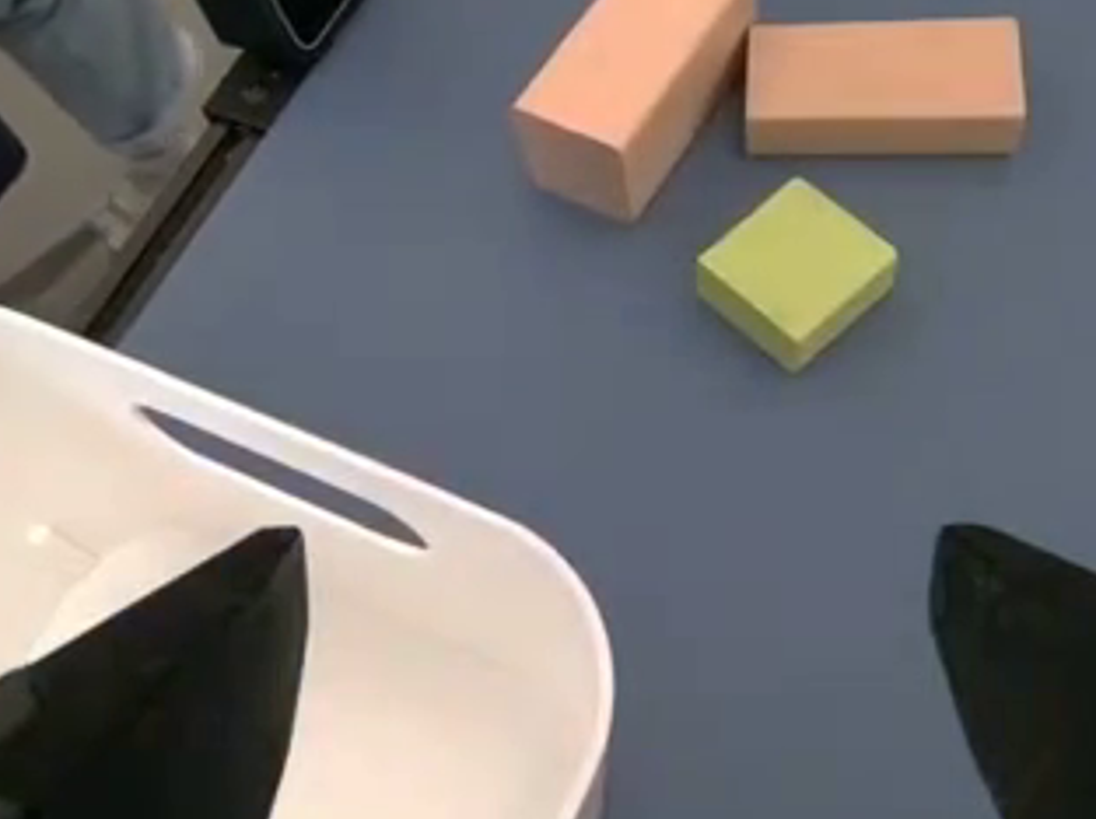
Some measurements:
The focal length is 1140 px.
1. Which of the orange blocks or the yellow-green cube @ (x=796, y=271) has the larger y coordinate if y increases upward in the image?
the orange blocks
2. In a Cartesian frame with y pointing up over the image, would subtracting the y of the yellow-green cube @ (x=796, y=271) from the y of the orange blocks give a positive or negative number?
positive
